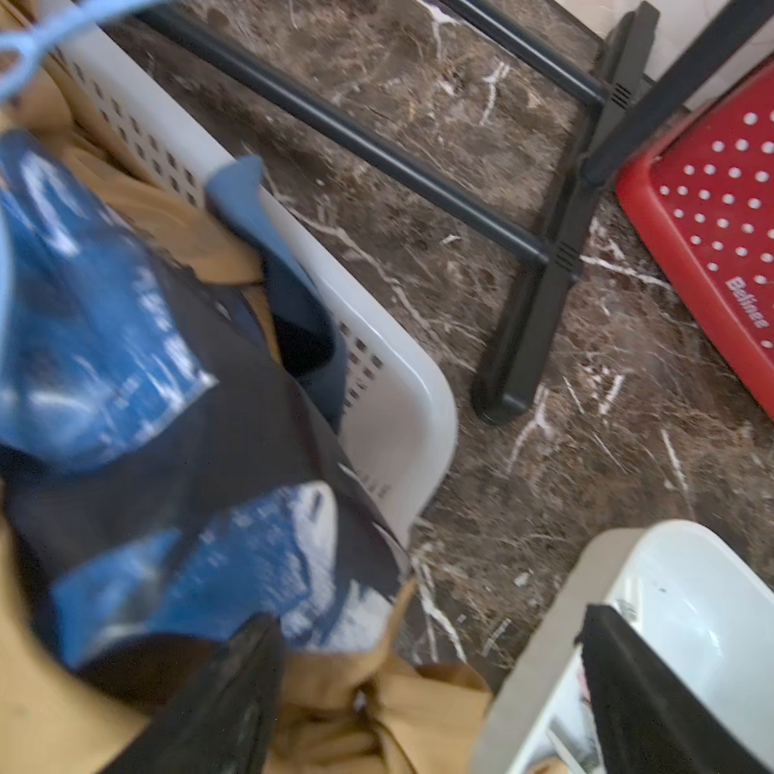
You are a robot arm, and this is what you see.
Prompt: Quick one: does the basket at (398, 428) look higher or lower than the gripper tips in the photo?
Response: higher

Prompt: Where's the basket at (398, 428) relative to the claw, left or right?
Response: left

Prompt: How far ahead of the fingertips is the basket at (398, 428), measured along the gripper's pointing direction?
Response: about 12 centimeters

